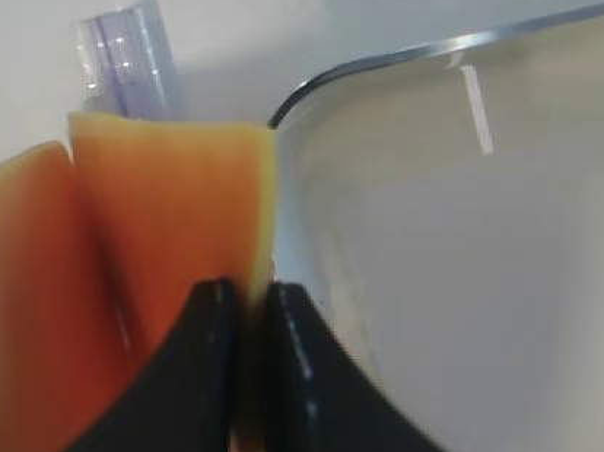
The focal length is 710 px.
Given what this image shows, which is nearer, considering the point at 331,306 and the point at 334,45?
the point at 334,45

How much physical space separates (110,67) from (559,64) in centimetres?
11.4

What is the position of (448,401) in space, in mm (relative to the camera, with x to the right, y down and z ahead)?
(41, 50, 216)

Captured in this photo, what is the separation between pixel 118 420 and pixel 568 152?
0.150 m

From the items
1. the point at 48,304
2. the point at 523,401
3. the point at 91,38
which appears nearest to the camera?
the point at 48,304

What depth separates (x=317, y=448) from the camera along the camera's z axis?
0.243 feet

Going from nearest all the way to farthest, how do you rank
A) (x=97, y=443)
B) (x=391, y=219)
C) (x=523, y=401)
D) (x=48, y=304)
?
(x=97, y=443)
(x=48, y=304)
(x=391, y=219)
(x=523, y=401)

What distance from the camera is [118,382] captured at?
0.518ft

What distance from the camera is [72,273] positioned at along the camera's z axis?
14.3 centimetres

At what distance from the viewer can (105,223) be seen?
155mm

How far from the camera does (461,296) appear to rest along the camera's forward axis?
206mm

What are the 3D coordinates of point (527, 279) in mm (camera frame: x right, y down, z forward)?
(61, 14, 204)

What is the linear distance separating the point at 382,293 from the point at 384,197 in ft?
0.092

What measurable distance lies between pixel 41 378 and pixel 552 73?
5.52 inches

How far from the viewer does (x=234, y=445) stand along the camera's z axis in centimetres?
11.0

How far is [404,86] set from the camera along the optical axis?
18.5 centimetres

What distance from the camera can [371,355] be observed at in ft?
0.692

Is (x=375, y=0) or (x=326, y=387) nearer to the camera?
(x=326, y=387)

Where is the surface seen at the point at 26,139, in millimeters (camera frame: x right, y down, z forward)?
(-73, -23, 183)

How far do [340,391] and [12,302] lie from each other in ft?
0.207

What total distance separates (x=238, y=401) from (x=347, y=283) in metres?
0.094

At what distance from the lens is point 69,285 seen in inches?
5.58

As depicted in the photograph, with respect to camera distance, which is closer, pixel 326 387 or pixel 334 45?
pixel 326 387
